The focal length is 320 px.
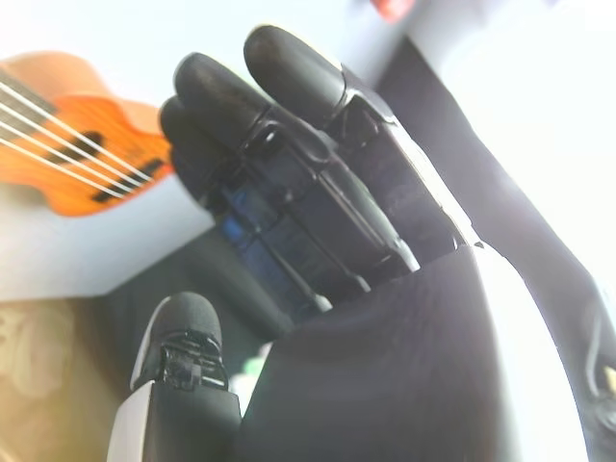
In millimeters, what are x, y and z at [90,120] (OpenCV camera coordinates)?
(-147, -77, 193)

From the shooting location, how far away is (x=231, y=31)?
0.241 meters

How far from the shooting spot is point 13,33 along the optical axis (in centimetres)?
14.7

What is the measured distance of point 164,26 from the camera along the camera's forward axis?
7.90 inches

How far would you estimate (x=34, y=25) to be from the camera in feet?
0.494

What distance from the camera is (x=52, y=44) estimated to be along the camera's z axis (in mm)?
165

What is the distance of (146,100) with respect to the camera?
24.9cm

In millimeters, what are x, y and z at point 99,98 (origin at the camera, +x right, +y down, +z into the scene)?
(-135, -87, 184)

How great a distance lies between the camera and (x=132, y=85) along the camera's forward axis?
0.741ft

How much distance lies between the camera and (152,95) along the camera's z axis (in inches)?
9.76

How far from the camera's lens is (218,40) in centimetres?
24.1
